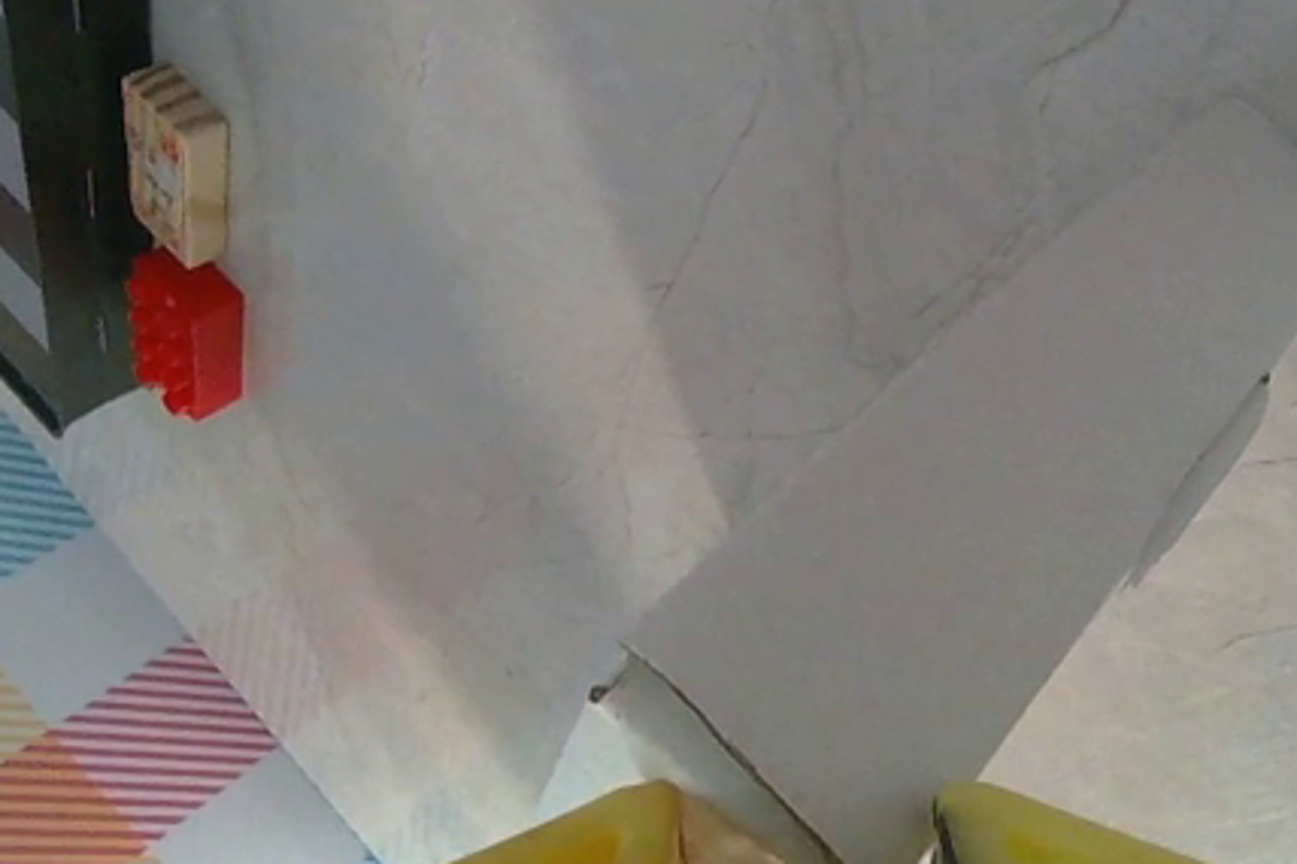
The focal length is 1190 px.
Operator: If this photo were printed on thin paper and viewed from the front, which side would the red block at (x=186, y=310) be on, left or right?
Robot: left
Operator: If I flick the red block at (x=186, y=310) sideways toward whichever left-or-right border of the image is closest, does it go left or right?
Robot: left
